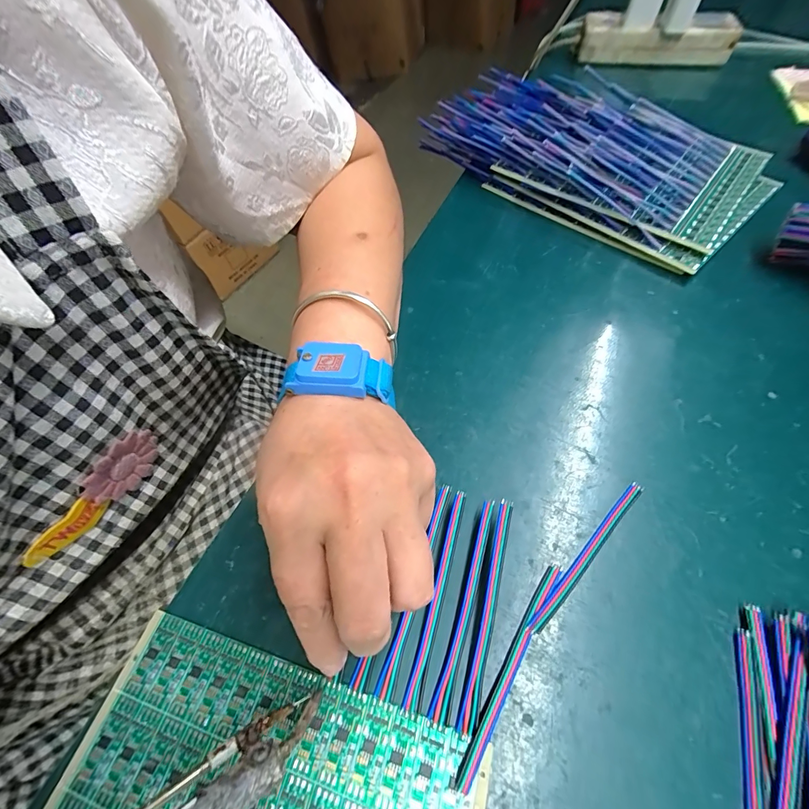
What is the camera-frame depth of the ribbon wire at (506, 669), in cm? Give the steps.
Opposite edges: (552, 565), (459, 792)
Physical size across the line of sight: about 10.9 cm
Size in the image = sqrt((552 - 459)^2 + (792 - 565)^2) = 245 px
Focal length: about 360 px
Distance = focal length * physical size / size in the image = 360 * 10.9 / 245 = 16.0 cm
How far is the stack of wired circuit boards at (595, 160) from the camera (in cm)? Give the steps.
Opposite edges: (457, 96), (749, 197)
Physical size across the line of sight: about 30.0 cm
Size in the image = sqrt((749 - 457)^2 + (197 - 96)^2) = 309 px
Distance = focal length * physical size / size in the image = 360 * 30.0 / 309 = 35.0 cm
